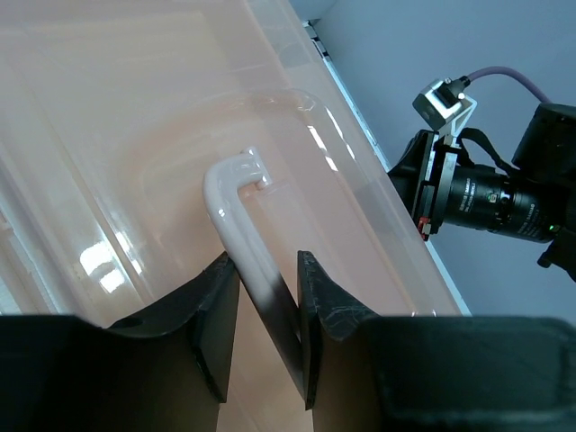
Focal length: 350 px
Could you estimate how far the white lid handle at column 236, row 209 is from the camera?
About 13.3 cm
The spot at column 522, row 29 further away than the spot at column 154, row 298?
Yep
Give the range difference of the spot at column 363, row 29 relative to the spot at column 508, row 50.
About 11.2 cm
nearer the camera? the spot at column 47, row 184 or the spot at column 547, row 280
The spot at column 47, row 184
Measure the straight-line distance from the white lid handle at column 236, row 209 to the spot at column 154, row 298.
About 10.0 cm
Please estimate how far the spot at column 363, row 29 lies from the spot at column 508, row 50.
About 21.5 cm
What is the depth value of the spot at column 526, row 307?
About 58.7 cm
